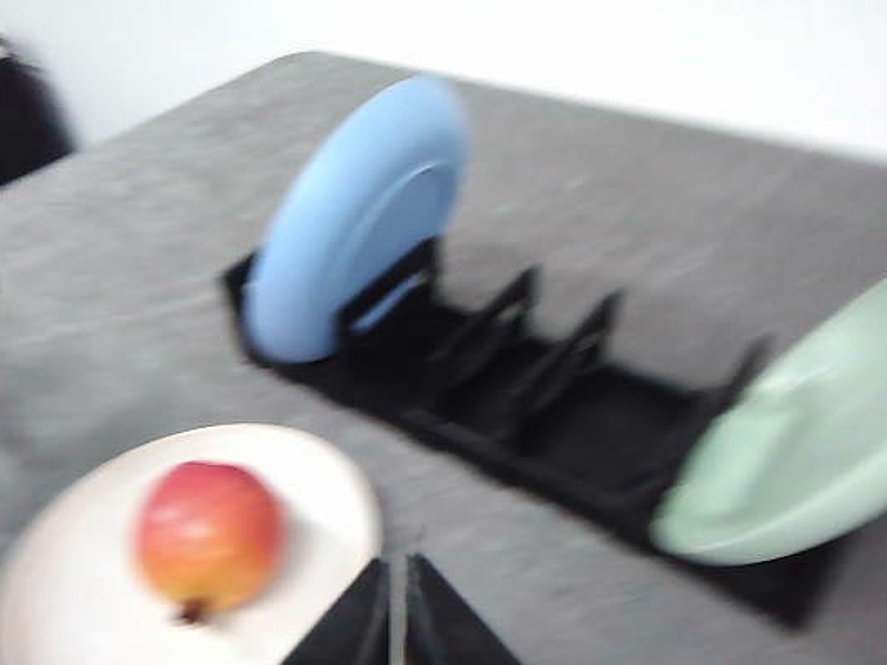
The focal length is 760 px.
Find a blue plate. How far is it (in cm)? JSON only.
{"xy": [372, 193], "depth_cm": 42.8}
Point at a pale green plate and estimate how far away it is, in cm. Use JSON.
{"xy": [812, 454], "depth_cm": 39.0}
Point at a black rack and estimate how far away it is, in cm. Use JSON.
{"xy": [580, 429], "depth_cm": 47.8}
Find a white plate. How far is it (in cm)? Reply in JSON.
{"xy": [91, 662], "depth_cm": 39.0}
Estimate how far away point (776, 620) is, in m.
0.372
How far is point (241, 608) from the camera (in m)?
0.410
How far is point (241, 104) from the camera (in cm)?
94.2
